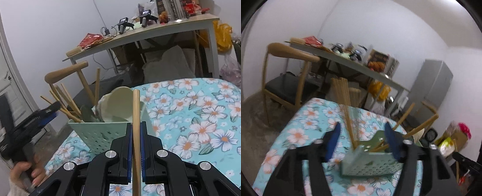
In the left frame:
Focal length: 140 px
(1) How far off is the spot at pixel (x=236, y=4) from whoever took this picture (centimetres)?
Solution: 93.3 centimetres
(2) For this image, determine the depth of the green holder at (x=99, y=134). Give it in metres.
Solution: 0.273 metres
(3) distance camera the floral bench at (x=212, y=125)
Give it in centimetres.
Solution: 27.0 centimetres
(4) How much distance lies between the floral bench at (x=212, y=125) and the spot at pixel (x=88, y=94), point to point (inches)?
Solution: 24.4 inches
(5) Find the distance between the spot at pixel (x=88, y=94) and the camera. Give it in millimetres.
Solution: 738 millimetres
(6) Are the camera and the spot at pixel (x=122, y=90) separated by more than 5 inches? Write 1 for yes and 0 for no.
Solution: 1
